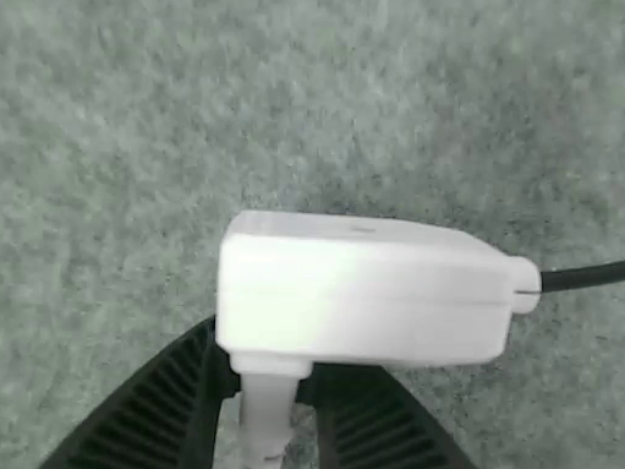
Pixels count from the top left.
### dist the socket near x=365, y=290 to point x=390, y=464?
2.7cm

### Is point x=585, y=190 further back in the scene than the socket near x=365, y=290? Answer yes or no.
yes

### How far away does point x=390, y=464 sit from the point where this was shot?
8.6cm

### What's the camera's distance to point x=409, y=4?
16.0cm

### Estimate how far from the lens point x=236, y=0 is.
15.0cm

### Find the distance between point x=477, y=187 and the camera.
16.0cm

